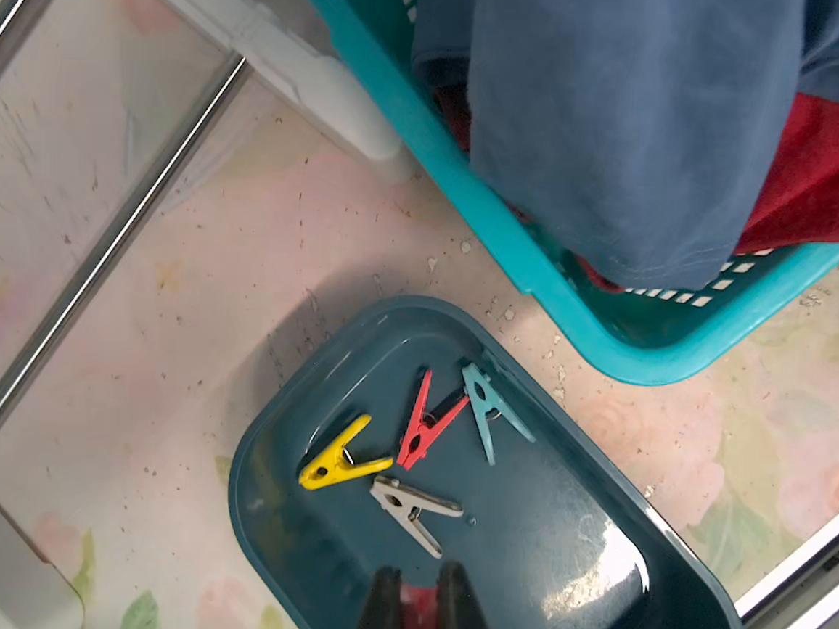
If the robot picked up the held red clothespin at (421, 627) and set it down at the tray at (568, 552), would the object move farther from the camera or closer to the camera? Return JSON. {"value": "farther"}
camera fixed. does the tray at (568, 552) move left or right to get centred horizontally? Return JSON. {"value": "left"}
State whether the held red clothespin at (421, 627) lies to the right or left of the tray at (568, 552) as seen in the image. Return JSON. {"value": "left"}
